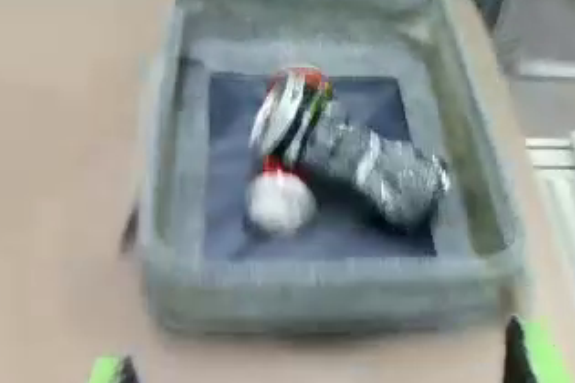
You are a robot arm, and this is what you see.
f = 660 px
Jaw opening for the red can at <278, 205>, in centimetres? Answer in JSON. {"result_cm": 4.4}
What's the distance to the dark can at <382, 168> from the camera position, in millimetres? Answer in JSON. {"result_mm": 439}
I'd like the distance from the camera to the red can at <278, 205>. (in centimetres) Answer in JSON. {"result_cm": 42.3}
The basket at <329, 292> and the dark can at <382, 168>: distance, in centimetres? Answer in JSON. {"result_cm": 11.8}
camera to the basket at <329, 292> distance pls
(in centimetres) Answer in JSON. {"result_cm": 35.1}
